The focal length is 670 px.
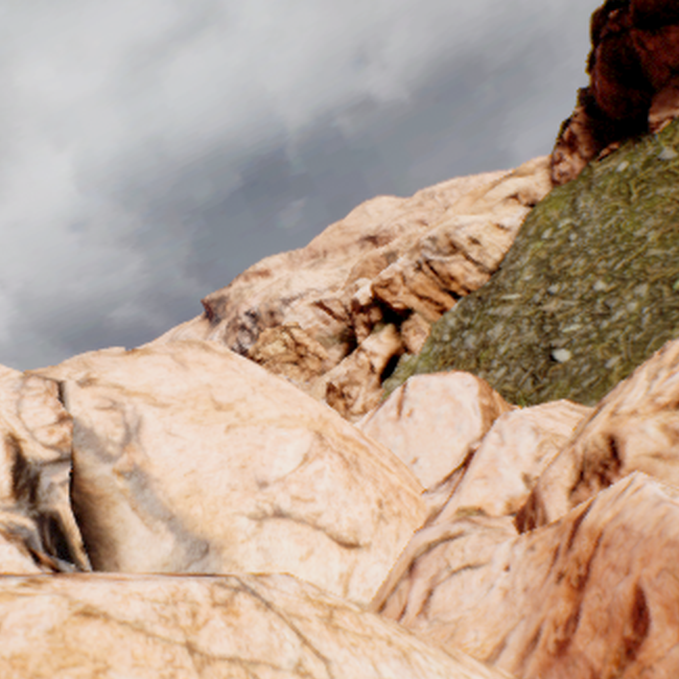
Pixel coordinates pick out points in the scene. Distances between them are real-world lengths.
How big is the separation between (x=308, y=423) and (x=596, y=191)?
40024 millimetres

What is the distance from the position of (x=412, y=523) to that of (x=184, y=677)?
414 inches

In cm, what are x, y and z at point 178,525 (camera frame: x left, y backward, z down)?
(312, -1249, 354)

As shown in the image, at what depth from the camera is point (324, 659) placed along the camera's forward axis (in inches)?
273

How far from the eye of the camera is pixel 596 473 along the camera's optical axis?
36.9 feet

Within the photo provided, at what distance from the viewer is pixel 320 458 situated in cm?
1571

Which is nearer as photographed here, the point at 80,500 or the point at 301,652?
the point at 301,652

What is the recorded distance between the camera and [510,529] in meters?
12.7

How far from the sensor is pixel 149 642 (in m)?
5.88

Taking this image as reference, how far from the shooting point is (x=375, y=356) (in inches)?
2218

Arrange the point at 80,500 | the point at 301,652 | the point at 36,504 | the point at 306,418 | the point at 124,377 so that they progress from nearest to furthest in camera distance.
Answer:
the point at 301,652, the point at 36,504, the point at 80,500, the point at 124,377, the point at 306,418

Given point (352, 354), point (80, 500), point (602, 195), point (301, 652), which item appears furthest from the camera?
point (352, 354)

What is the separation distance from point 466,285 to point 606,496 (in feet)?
150

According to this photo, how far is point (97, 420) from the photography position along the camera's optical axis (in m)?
14.1

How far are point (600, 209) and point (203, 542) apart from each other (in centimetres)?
4259

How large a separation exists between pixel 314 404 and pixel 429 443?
3407mm

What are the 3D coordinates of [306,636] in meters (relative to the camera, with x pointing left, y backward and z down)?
(0.41, -7.16, 3.09)

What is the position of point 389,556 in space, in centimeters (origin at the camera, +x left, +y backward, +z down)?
(-89, -1447, 449)

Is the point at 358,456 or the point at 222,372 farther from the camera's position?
the point at 222,372

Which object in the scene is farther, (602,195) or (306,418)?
(602,195)

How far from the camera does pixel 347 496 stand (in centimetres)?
1506

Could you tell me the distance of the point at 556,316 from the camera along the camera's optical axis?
4392 centimetres

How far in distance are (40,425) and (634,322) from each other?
3310 cm
